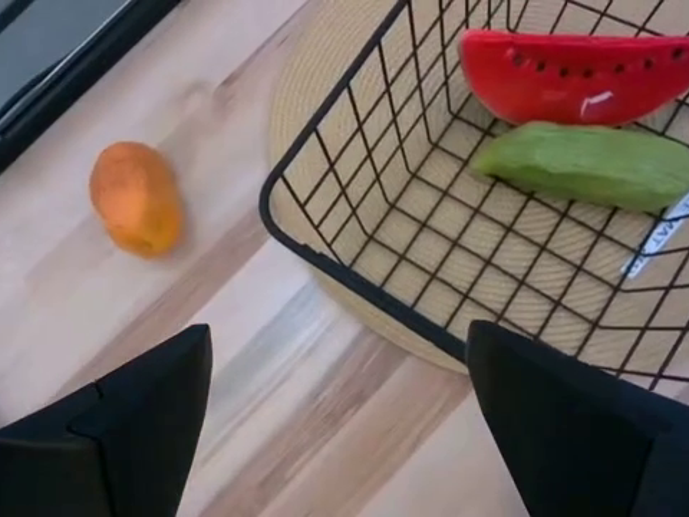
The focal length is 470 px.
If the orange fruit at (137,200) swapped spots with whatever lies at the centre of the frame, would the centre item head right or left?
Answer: Left.
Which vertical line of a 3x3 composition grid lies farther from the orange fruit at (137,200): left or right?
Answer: Right.
